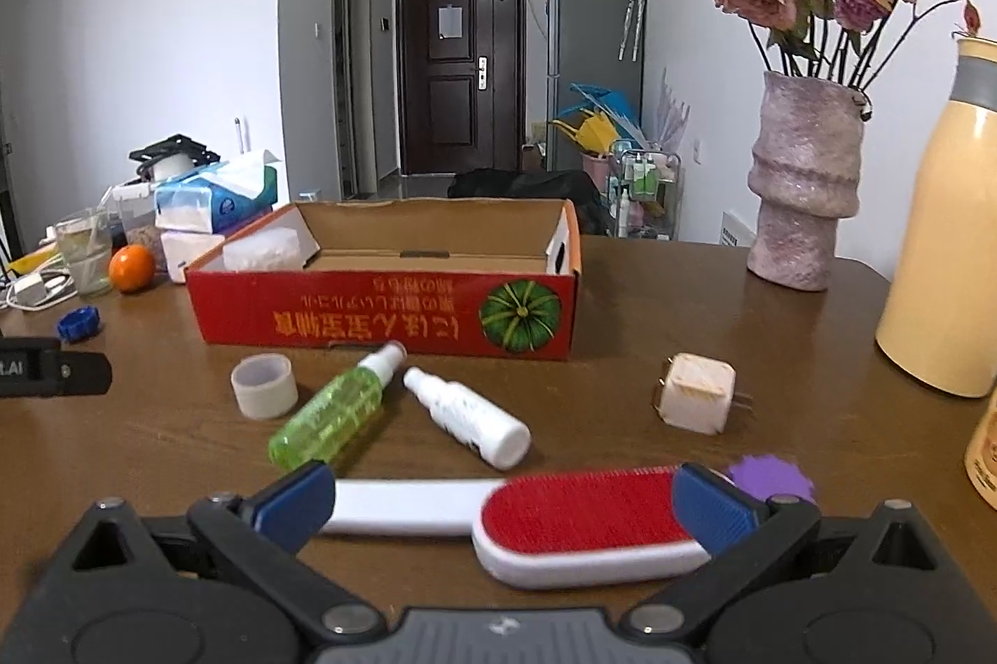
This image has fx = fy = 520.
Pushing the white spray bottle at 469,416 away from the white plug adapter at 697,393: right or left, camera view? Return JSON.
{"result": "left"}
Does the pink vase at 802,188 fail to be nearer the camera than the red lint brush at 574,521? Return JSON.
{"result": "yes"}
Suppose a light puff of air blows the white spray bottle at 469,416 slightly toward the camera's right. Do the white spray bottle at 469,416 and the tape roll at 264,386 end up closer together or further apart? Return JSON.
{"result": "further apart"}
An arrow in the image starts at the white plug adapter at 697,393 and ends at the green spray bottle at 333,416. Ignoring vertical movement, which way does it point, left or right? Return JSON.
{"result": "left"}
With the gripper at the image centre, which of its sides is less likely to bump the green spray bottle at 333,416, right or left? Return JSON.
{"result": "right"}
